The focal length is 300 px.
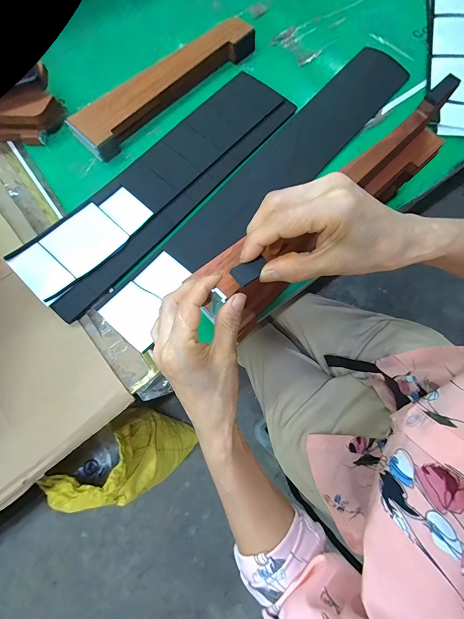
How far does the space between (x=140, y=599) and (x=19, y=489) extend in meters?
0.857

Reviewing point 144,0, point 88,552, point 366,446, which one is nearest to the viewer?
point 366,446

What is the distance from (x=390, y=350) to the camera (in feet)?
1.586

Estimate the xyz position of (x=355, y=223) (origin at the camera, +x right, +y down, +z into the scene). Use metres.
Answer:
(0.077, -0.053, 0.184)

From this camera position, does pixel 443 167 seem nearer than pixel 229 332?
No

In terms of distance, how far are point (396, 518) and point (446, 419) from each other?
7.4cm

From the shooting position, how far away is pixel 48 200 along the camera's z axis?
18.55 inches

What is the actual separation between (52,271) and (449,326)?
4.182ft

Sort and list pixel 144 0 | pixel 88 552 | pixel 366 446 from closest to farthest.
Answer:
pixel 366 446
pixel 144 0
pixel 88 552

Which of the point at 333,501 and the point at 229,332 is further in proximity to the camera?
the point at 333,501

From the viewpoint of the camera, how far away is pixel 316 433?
464 mm

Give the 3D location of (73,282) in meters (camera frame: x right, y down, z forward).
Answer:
(-0.221, -0.037, 0.413)

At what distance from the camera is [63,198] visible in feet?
1.543

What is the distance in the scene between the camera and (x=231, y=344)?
22.5cm

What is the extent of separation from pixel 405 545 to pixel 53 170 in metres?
0.624

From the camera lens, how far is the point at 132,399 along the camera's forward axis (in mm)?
386

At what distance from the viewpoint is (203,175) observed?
45.7 cm

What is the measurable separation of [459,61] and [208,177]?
0.482 meters

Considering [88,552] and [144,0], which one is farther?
[88,552]

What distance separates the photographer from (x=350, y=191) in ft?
0.598

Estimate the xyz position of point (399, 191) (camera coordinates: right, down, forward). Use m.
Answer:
(0.260, -0.182, 0.459)

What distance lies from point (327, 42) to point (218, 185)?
364 millimetres

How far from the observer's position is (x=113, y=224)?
441 millimetres
